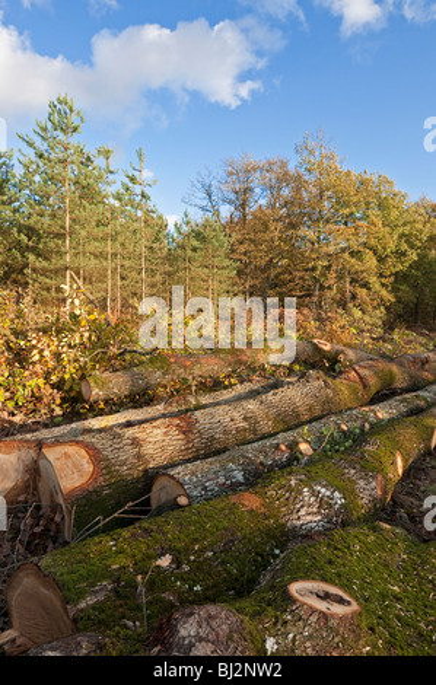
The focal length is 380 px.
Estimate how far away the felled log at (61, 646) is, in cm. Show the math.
Endpoints: (31, 649), (104, 649)
True size ≈ 34.8 cm
Size in the image = 104 − 31 = 73 px
Depth = focal length × true size ÷ size in the image = 380 × 34.8 ÷ 73 = 181.2 cm
